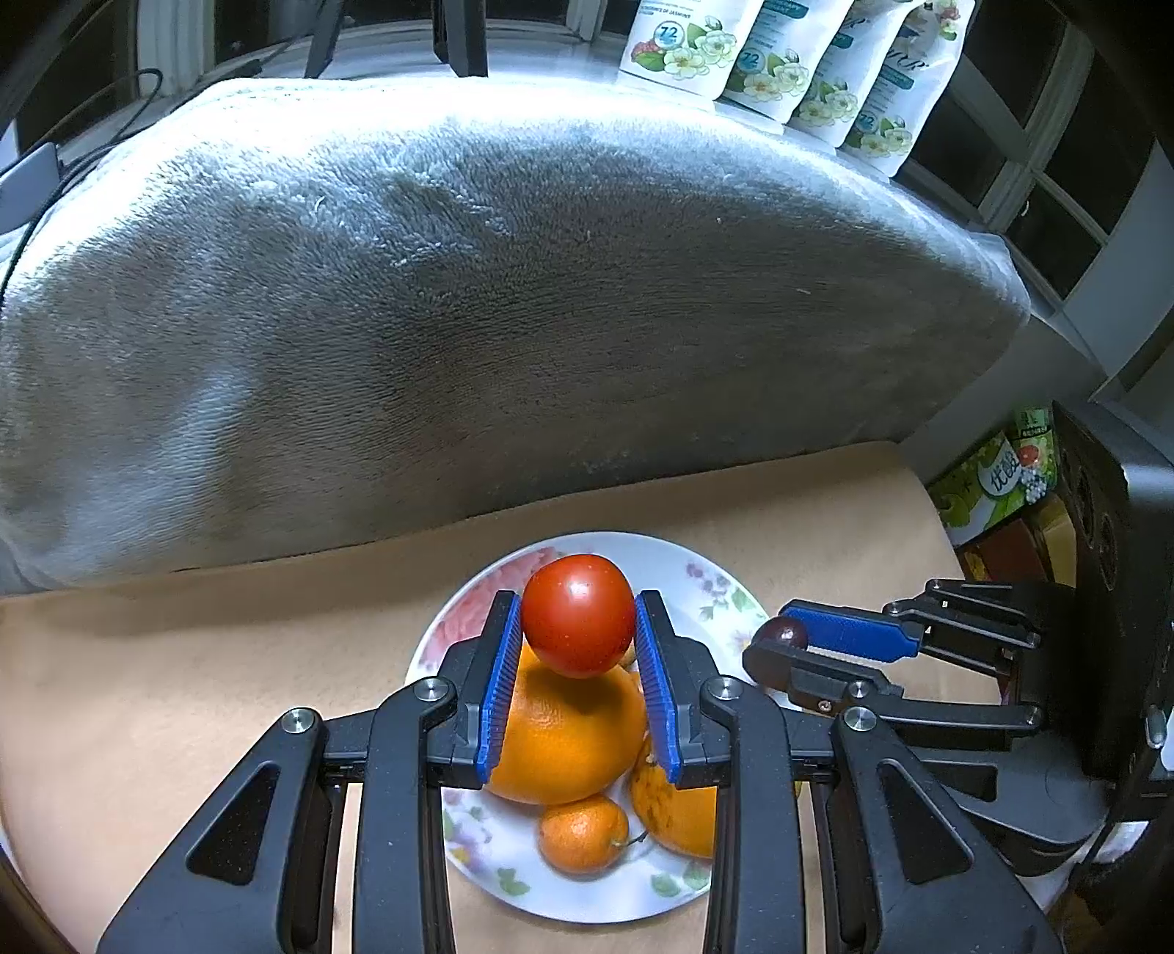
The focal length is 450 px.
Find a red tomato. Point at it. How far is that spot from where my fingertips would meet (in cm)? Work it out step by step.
Where the fingertips would meet: pixel (577, 605), depth ≈ 13.1 cm
Red tomato: pixel (579, 613), depth ≈ 10.8 cm
Forward = object depth − fingertip depth = 10.8 − 13.1 = -2.3 cm
Right of the fingertips ≈ 0.0 cm
Down from the fingertips ≈ -0.4 cm
Distance = √(forward² + right² + down²) = √((-2.3)² + 0.0² + (-0.4)²) = 2.3 cm
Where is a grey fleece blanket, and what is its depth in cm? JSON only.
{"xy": [478, 293], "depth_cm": 10.5}
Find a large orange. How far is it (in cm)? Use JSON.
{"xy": [565, 742], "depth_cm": 13.2}
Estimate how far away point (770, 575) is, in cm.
24.2
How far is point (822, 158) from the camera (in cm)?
11.7
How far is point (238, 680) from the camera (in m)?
0.162
